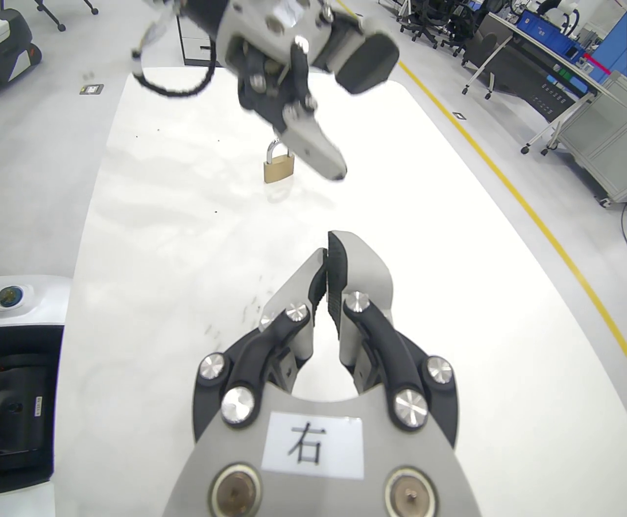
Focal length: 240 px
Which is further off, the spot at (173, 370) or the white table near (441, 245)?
The white table near (441, 245).
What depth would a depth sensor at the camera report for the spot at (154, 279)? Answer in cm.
23.0 centimetres.
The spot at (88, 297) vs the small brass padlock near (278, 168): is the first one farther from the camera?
No.
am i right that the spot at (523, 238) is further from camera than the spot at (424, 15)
No.
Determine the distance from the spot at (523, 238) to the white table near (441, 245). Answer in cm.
159.9 centimetres.
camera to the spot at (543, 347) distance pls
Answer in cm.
26.0 centimetres.
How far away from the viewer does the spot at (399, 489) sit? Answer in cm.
4.4 centimetres.
